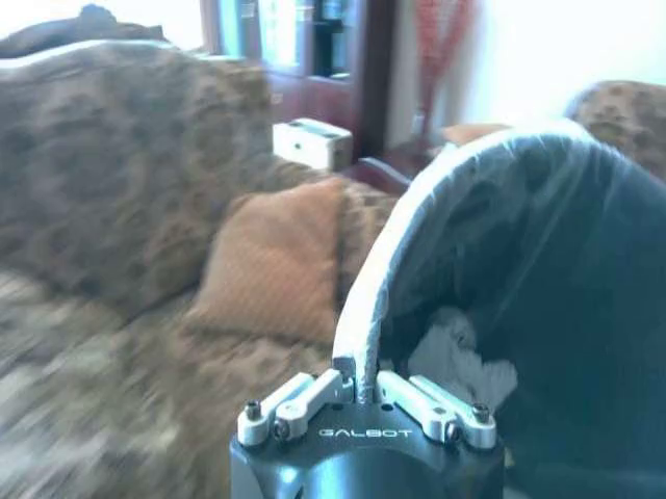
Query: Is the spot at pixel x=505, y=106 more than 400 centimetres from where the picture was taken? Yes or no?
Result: no
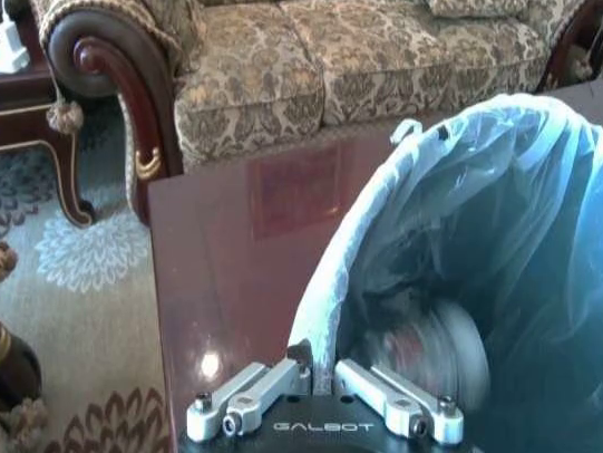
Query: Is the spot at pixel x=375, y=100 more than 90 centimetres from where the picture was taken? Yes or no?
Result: yes
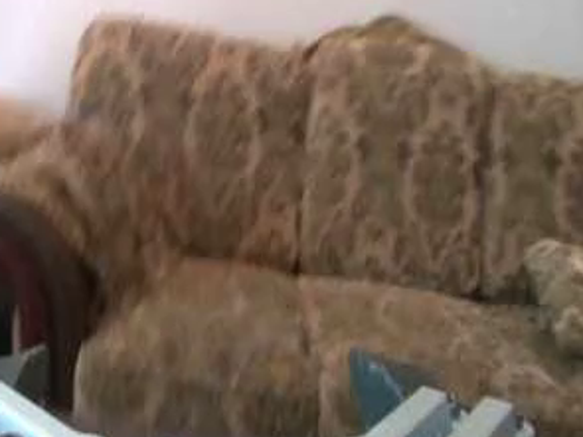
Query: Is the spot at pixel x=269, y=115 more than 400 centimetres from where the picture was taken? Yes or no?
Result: no
